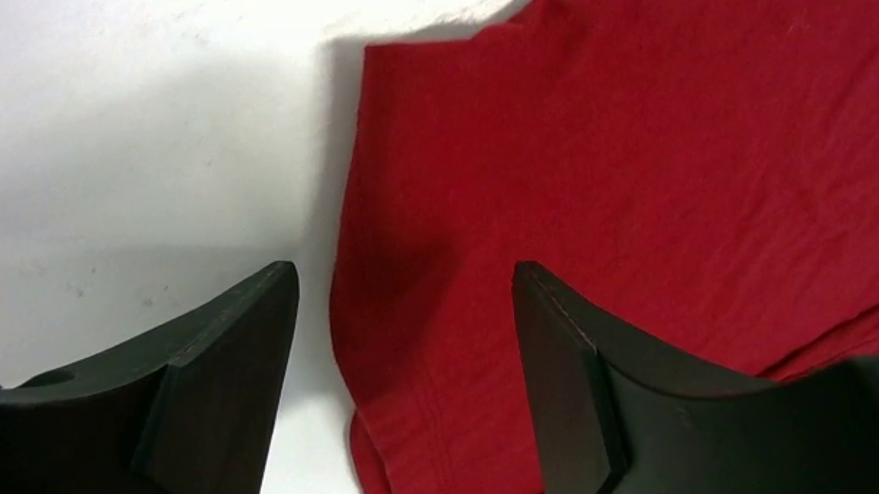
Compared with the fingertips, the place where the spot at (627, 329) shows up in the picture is lower.
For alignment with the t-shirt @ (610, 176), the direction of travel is right.
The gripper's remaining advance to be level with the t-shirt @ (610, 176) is 0.04 m.
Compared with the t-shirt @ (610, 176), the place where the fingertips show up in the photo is lower.
